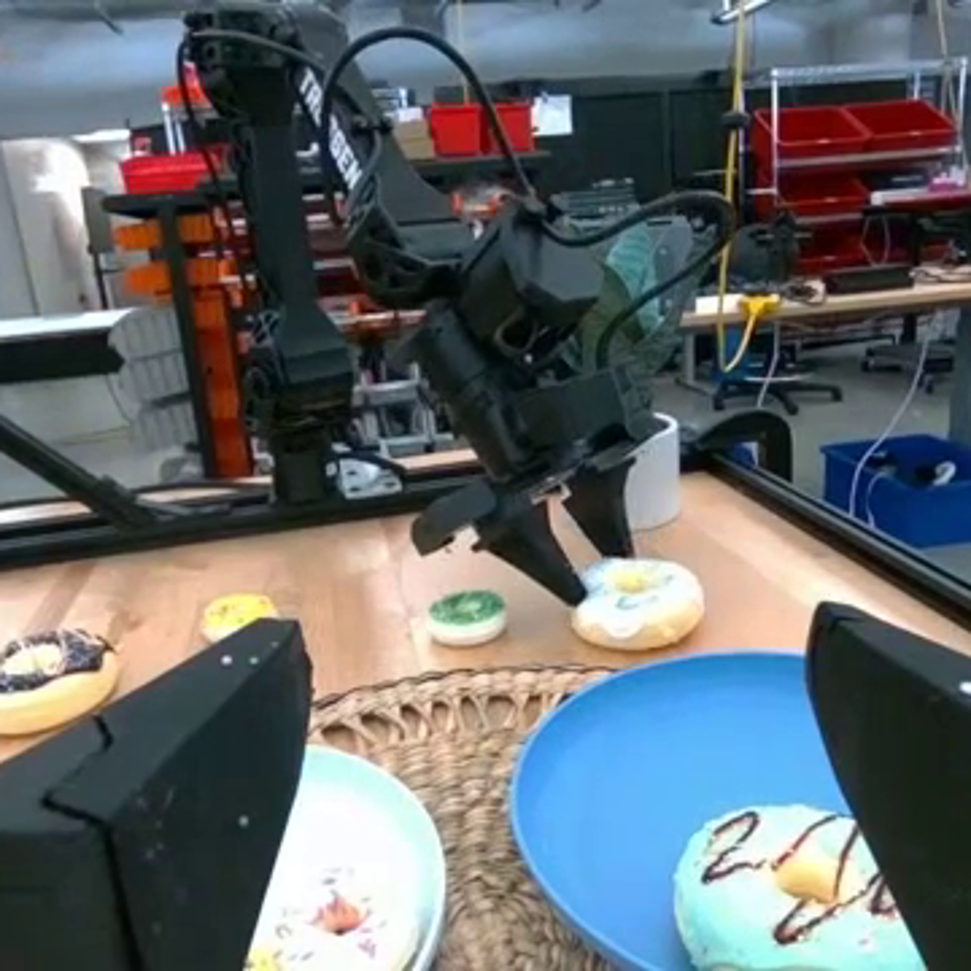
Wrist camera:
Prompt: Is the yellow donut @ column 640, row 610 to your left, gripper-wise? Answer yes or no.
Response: No.

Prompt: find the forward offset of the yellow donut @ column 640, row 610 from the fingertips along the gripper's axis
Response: 34.0 cm.

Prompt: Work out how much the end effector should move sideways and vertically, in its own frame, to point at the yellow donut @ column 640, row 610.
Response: Right 7.9 cm, down 18.0 cm.

